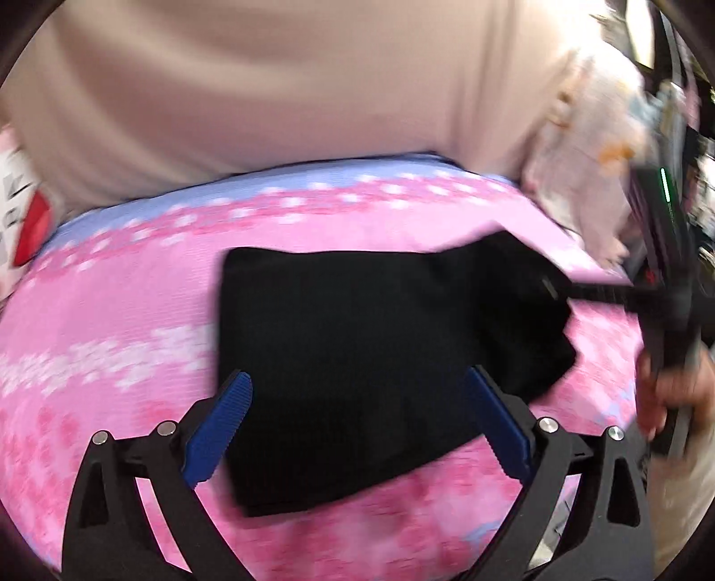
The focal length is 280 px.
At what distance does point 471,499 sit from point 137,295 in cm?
44.3

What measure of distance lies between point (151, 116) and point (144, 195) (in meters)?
0.202

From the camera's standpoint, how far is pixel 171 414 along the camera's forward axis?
0.192 metres

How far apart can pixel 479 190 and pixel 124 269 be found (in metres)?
0.759

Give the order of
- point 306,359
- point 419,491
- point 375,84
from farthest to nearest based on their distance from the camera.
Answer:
point 375,84 > point 306,359 > point 419,491

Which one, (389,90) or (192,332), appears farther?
(389,90)

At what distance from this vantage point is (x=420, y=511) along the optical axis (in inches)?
6.30

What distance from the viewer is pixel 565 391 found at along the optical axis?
240 millimetres

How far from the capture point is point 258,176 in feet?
1.777

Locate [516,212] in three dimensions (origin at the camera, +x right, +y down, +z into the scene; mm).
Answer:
(387, -189, 565)

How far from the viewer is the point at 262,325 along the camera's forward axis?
0.838 feet

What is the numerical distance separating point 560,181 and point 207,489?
83.7 centimetres

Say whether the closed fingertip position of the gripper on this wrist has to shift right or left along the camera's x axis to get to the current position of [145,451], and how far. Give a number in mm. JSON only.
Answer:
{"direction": "left", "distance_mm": 57}

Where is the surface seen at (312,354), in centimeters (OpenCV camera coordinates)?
(-3.9, 5.8, 24.2)

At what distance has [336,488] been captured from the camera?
6.55 inches

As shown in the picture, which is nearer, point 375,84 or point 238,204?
point 375,84

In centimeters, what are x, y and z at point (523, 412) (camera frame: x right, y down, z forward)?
(5.4, 4.0, 7.1)

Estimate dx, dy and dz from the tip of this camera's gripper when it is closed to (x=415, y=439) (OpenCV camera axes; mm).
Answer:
(49, 89, 70)

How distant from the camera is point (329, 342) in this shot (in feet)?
0.825

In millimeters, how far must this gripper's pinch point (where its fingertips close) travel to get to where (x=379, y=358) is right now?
120

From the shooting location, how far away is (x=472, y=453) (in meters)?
0.197

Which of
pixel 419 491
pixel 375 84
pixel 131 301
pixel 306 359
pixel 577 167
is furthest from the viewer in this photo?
pixel 577 167

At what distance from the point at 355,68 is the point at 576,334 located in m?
0.539

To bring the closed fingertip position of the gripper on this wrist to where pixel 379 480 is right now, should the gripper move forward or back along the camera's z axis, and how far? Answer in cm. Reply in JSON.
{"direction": "forward", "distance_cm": 4.6}

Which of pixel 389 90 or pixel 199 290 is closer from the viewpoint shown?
pixel 199 290

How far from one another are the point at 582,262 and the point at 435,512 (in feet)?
1.938

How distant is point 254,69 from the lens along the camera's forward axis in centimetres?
29.8
